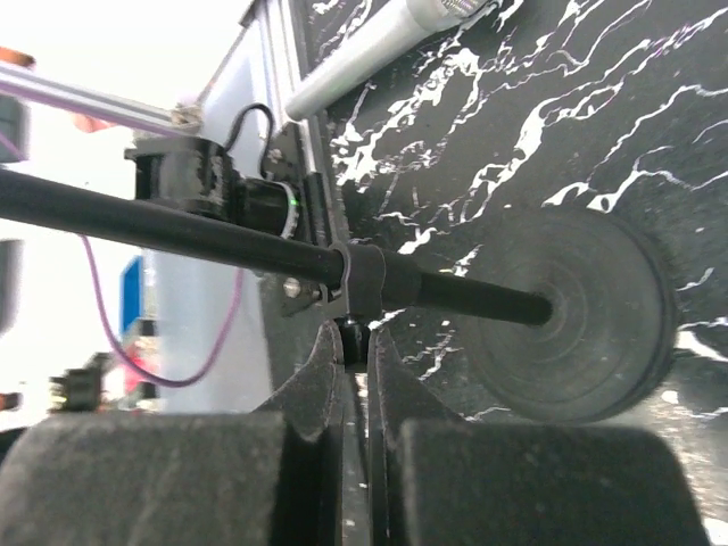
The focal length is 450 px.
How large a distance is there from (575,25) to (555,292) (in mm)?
151

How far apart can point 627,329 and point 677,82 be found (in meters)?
0.119

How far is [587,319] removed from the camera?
0.228 metres

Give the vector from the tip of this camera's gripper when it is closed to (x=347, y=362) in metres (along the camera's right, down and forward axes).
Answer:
(-0.003, 0.001, -0.041)

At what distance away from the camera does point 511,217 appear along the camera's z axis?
0.887 feet

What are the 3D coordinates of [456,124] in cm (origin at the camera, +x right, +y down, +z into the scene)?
(6.4, -10.6, 30.7)

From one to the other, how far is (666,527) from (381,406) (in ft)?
0.185

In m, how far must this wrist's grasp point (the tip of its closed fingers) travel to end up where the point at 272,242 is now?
0.043

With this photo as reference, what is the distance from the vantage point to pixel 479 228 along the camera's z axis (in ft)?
0.940

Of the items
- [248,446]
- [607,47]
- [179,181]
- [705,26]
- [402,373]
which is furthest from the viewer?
[179,181]

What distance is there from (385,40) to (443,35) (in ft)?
0.139

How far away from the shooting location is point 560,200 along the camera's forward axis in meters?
0.247

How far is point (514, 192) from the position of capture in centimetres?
26.9

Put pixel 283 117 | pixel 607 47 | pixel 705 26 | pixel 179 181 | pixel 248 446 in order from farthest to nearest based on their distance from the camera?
pixel 283 117 → pixel 179 181 → pixel 607 47 → pixel 705 26 → pixel 248 446

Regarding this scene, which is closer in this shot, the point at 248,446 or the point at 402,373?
the point at 248,446

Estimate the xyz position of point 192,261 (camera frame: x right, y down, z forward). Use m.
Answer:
(-0.259, -0.025, 0.672)

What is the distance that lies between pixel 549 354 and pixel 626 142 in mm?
116

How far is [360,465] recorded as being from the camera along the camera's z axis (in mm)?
93

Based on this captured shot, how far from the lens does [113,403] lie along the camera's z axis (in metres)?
0.877

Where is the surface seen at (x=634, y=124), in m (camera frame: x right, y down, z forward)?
(0.135, -0.077, 0.221)

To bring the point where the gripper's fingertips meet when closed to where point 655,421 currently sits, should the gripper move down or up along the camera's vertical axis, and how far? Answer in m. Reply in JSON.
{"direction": "down", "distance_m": 0.047}

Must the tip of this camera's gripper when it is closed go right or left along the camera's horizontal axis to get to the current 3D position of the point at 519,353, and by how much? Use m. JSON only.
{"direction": "right", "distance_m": 0.090}

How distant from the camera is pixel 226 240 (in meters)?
0.126

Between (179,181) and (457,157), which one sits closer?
(457,157)

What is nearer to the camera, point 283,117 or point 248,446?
point 248,446

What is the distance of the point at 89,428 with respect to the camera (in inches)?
1.31

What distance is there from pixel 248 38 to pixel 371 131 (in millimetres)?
328
